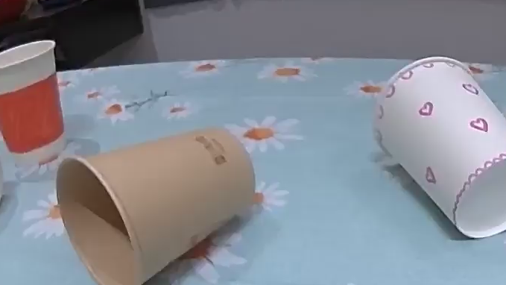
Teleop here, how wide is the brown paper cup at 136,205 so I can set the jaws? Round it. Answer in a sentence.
That'd be about 2 inches.
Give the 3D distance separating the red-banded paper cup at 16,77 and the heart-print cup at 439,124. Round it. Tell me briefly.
~12 inches
